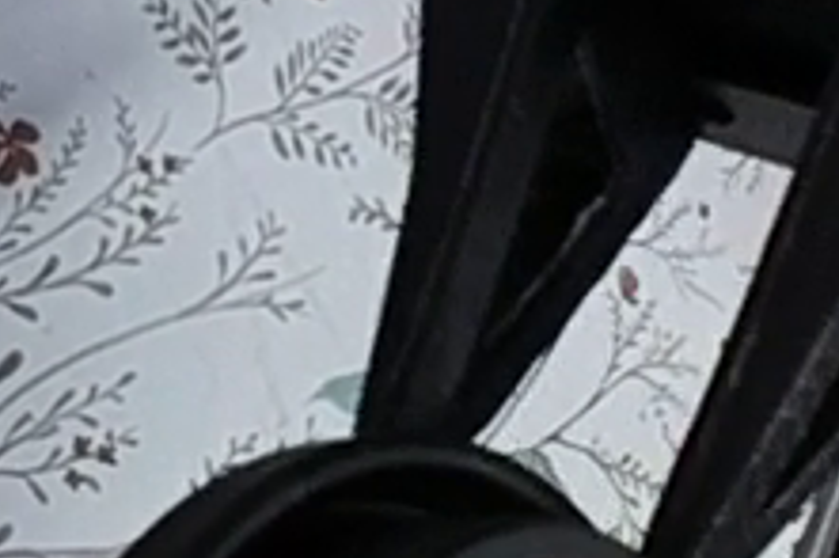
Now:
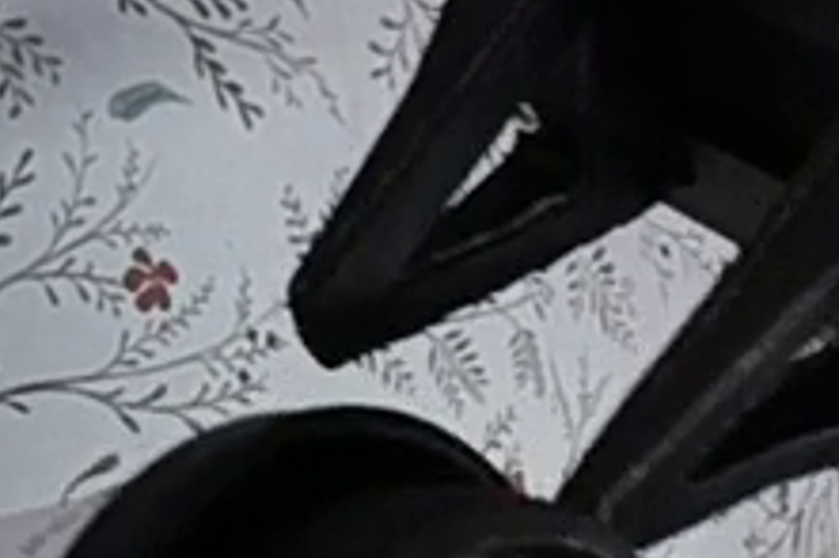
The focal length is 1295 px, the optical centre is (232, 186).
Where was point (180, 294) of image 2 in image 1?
[47, 150]
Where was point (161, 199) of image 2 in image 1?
out of view
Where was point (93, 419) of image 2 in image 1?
out of view
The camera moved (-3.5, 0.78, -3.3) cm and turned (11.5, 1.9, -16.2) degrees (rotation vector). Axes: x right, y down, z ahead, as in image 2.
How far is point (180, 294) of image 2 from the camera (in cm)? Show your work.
Match in image 1: (47, 150)
Lens distortion: small
With the camera's turn undone = (47, 150) rotated by (-11.5, -1.9, 16.2) degrees = (-18, 352)
Disparity in x = -18 - 180 = -198 px
Pixels from centre = -18 - 232 = -250 px
Depth = (focal length × move right - pixels from centre × move ahead) / disparity = (1295 × (-3.5) - (-250) × (-3.3)) / (-198) = (-4532.5 - 825) / (-198) = -5357.5 / (-198) = 27.1 cm
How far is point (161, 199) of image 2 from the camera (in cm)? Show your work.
Match in image 1: out of view, so can't triangulate
Depth ≈ 27.1 cm
